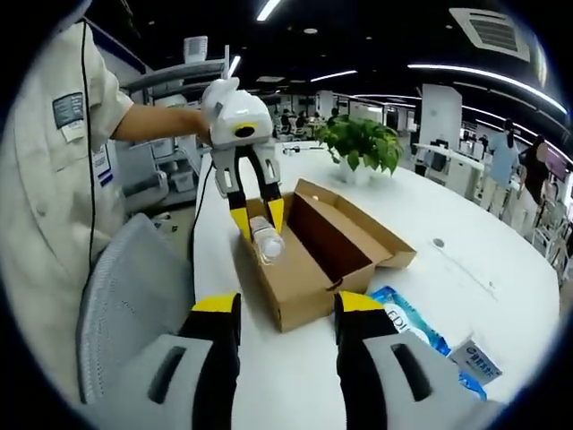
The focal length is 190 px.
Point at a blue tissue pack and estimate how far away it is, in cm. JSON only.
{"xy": [406, 318], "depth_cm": 20.8}
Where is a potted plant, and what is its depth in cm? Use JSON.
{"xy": [363, 145], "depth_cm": 64.0}
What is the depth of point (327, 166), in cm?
101.1
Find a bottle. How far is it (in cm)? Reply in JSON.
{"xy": [267, 239], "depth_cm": 19.3}
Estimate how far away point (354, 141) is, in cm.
63.8
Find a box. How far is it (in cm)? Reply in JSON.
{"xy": [335, 245], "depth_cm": 33.9}
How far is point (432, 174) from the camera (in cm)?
323.5
